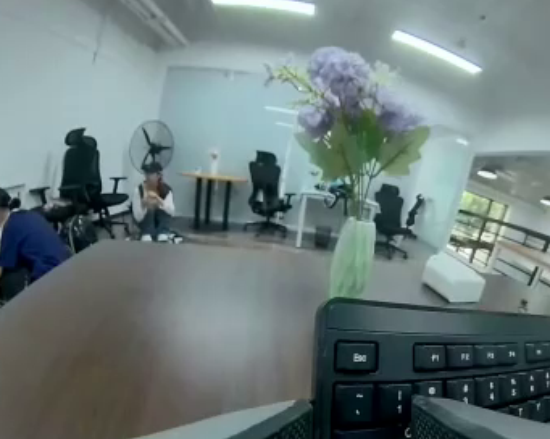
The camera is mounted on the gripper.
* **the surface at (542, 141) depth value:** 2.1 m
* **the surface at (415, 236) depth value:** 4.9 m
* **the surface at (479, 87) depth value:** 3.3 m
* **the surface at (212, 225) depth value:** 3.8 m
* **the surface at (441, 215) depth value:** 4.0 m
* **the surface at (157, 213) depth value:** 2.8 m
* **point-to-point distance the surface at (415, 236)–the surface at (157, 213):** 4.9 m
* **the surface at (475, 97) observed depth:** 3.4 m
